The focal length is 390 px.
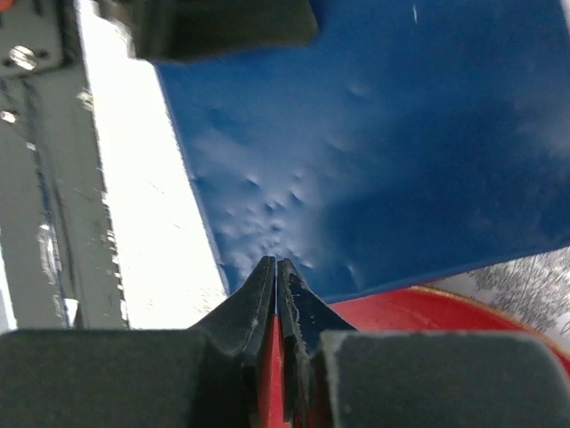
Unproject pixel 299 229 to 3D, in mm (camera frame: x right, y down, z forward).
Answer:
(7, 8, 197)

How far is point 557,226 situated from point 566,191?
1.5cm

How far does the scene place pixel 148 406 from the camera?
0.031 m

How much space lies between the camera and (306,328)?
8.0 centimetres

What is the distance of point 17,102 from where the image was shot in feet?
1.009

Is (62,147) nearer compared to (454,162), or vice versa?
(454,162)

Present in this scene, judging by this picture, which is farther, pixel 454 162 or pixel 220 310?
pixel 454 162

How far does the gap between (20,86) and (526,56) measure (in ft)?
1.140

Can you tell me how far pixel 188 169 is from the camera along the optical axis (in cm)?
20.6

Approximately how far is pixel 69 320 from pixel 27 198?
0.110 metres

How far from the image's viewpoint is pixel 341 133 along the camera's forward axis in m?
0.188

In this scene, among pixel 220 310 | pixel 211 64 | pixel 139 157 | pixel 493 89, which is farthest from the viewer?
pixel 139 157

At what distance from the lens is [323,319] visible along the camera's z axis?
86mm

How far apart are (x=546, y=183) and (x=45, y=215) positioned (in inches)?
13.67

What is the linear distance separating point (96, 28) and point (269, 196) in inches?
7.95

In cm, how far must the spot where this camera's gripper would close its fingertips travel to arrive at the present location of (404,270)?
7.2

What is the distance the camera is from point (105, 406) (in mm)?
30

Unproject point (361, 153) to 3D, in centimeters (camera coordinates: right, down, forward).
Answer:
(3.7, -2.9, 18.7)

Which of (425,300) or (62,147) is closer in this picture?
(425,300)

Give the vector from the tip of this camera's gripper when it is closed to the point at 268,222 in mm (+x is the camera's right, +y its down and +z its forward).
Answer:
(-5, -16, 51)

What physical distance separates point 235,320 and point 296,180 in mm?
119

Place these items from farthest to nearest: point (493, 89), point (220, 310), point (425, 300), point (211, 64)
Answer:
point (425, 300) > point (211, 64) > point (493, 89) > point (220, 310)

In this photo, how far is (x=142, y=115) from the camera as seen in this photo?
11.13 inches

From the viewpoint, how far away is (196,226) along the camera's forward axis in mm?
285

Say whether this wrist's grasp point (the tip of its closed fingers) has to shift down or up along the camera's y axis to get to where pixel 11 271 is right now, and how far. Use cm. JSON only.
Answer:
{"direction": "down", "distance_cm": 3.1}

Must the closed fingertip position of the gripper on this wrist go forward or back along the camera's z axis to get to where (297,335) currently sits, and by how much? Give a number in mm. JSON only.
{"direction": "back", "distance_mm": 73}

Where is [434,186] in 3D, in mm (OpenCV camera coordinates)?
(69, -13, 180)
